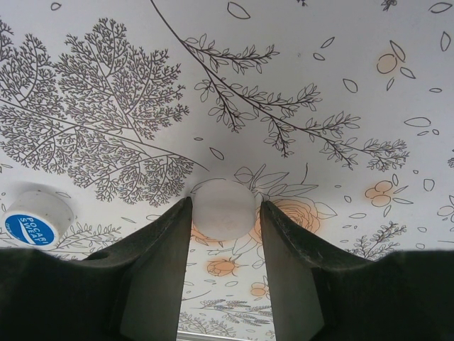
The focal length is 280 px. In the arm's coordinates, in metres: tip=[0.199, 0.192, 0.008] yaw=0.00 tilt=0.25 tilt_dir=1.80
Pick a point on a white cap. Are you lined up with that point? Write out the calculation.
White cap: pixel (224, 204)
Where the gripper would land: (225, 205)
Error right in the picture ≈ 0.000 m
Error up in the picture ≈ 0.009 m
Picture right, in the arm's axes = (cos(yaw), sin(yaw)) = (cos(0.00), sin(0.00)) = (1.000, 0.000)
Picture up, in the arm's axes = (-sin(yaw), cos(yaw)) = (0.000, 1.000)
Move = error right · picture right + error up · picture up = 0.000 · (1.000, 0.000) + 0.009 · (0.000, 1.000) = (0.000, 0.009) m
Goal = tip + move = (0.199, 0.192) + (0.000, 0.009) = (0.199, 0.201) m
Length of the move = √(0.000² + 0.009²) = 0.009 m
Lined up (within 0.02 m)? 0.009 < 0.02, so yes
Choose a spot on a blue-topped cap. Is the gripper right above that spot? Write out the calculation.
Blue-topped cap: pixel (33, 220)
Where the gripper would land: (225, 205)
Error right in the picture ≈ -0.096 m
Error up in the picture ≈ -0.001 m
Picture right, in the arm's axes = (cos(yaw), sin(yaw)) = (cos(0.00), sin(0.00)) = (1.000, 0.000)
Picture up, in the arm's axes = (-sin(yaw), cos(yaw)) = (0.000, 1.000)
Move = error right · picture right + error up · picture up = -0.096 · (1.000, 0.000) + (-0.001) · (0.000, 1.000) = (-0.096, -0.001) m
Goal = tip + move = (0.199, 0.192) + (-0.096, -0.001) = (0.103, 0.191) m
Length of the move = √((-0.096)² + (-0.001)²) = 0.096 m
Lined up (within 0.02 m)? 0.096 ≥ 0.02, so no
